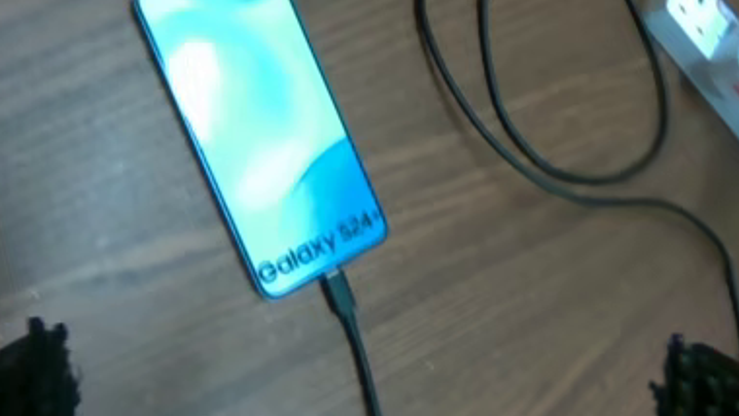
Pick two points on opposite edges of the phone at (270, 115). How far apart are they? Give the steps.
True size ≈ 7.3 cm
Edges: (195, 148), (329, 90)
Size in the image = √((329 - 195)² + (148 - 90)²) = 146 px
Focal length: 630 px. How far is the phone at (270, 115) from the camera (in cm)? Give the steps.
Distance from the camera = focal length × true size / size in the image = 630 × 7.3 / 146 = 31.5 cm
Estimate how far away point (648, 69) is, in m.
0.462
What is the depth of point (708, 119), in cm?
48.8
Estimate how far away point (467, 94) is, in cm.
37.8
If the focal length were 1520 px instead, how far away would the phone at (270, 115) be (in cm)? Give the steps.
Distance from the camera = focal length × true size / size in the image = 1520 × 7.3 / 146 = 76.0 cm
